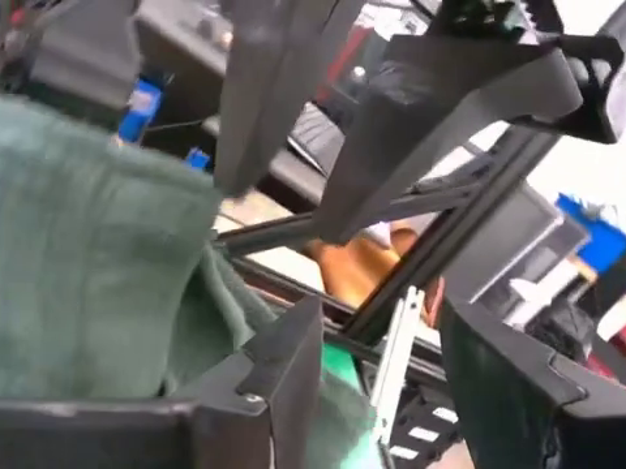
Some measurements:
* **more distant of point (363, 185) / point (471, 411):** point (363, 185)
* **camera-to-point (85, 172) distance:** 119 mm
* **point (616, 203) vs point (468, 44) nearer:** point (468, 44)
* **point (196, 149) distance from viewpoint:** 691 mm
